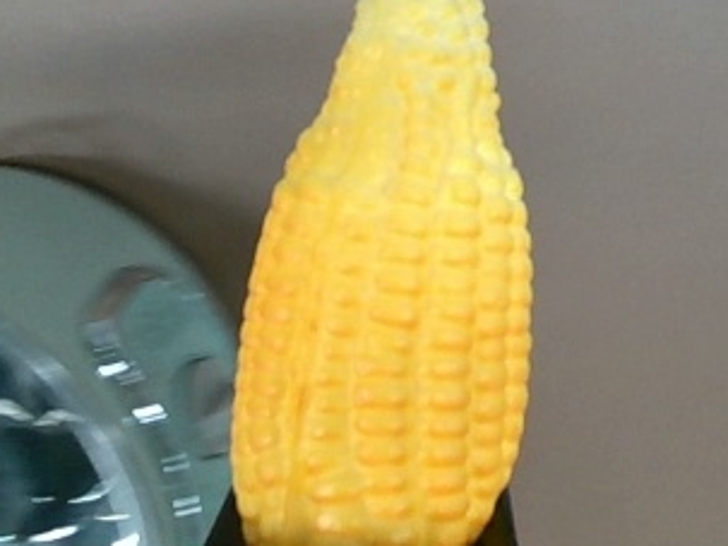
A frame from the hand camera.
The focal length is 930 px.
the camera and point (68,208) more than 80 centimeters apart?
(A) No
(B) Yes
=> A
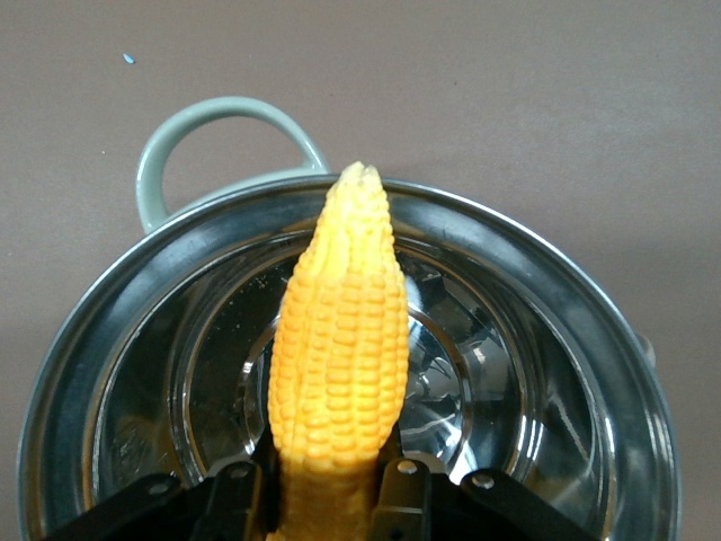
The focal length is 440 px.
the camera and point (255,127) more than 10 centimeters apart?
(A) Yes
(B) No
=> A
